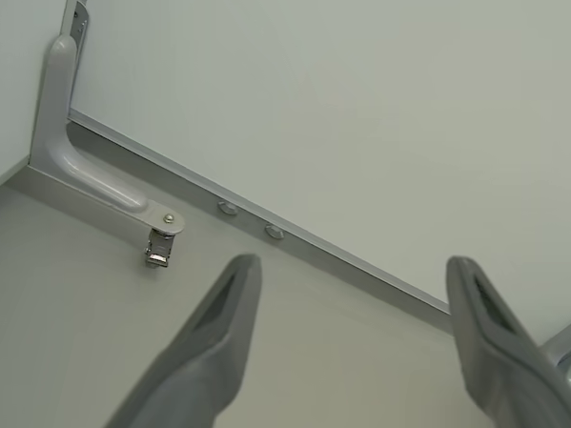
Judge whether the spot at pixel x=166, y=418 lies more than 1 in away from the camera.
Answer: Yes.
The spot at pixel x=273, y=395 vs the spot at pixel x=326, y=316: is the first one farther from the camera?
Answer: No.
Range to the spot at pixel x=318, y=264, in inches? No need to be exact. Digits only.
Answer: 34
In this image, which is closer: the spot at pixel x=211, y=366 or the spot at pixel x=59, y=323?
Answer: spot at pixel x=211, y=366
